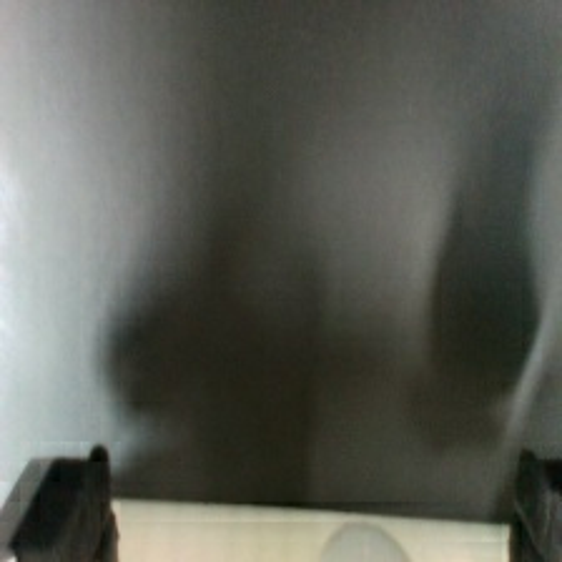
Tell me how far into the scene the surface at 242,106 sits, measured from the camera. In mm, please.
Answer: Around 68 mm.
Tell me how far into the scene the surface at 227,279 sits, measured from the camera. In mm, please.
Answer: Around 80 mm.
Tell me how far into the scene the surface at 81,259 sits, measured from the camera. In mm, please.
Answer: Around 77 mm.
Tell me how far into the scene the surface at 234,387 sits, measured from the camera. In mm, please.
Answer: Around 89 mm.
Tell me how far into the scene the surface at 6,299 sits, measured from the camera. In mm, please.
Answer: Around 80 mm.
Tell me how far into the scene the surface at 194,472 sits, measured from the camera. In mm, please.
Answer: Around 98 mm.
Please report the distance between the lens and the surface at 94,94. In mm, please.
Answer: Approximately 66 mm.
